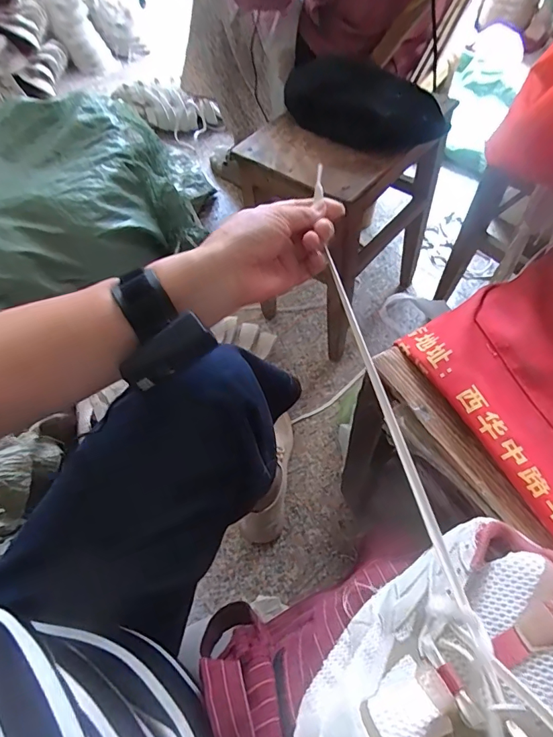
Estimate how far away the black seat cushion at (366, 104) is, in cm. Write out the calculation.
Endpoints: (288, 75), (442, 136)
Physical span ≈ 25.5 cm
Span in pixels = √((442 − 288)² + (136 − 75)²) = 166 px
Focal length ≈ 440 px
Depth = focal length × physical span ÷ span in pixels = 440 × 25.5 ÷ 166 = 67.6 cm
